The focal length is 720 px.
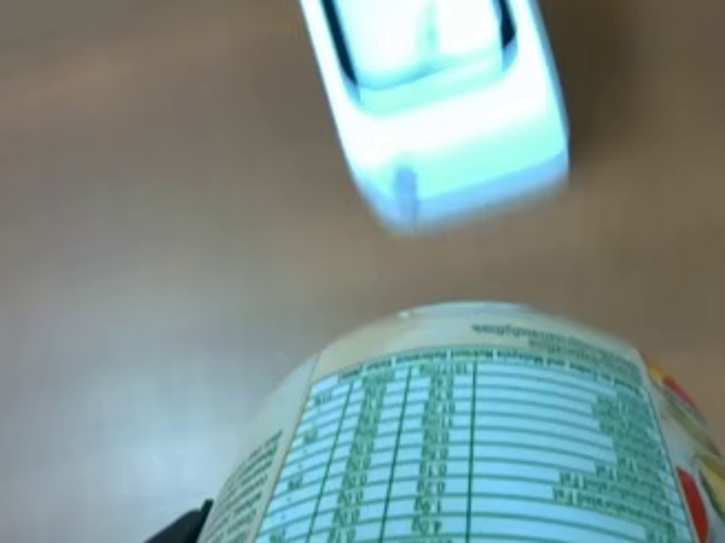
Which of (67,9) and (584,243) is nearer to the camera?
(584,243)

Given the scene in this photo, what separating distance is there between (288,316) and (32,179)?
0.186 metres

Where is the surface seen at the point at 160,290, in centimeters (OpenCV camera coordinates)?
(-10.0, 1.0, 38.6)

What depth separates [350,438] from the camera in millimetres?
73

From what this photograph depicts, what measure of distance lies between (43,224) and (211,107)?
0.372 ft

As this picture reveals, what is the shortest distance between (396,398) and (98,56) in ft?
1.403

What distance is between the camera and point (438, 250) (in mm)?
338

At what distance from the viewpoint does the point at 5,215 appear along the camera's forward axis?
43.8 cm

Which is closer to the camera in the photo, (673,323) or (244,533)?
(244,533)

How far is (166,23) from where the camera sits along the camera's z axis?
438mm

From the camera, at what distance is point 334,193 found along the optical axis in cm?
36.6

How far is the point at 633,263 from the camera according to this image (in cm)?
30.3

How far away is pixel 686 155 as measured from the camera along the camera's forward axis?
307 mm

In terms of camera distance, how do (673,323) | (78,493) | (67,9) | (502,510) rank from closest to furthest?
(502,510) < (673,323) < (78,493) < (67,9)

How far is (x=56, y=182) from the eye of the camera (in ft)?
1.418

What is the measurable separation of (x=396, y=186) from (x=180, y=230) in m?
0.139

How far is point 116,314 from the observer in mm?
392

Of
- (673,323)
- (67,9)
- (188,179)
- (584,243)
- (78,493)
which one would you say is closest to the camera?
(673,323)

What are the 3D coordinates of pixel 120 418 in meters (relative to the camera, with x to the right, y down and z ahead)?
(-0.116, 0.072, 0.373)

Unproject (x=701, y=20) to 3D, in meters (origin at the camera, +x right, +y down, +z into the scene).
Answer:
(0.162, -0.120, 0.323)

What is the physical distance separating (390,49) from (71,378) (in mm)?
234

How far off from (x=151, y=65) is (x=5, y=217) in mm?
118

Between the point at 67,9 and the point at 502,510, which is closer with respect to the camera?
the point at 502,510
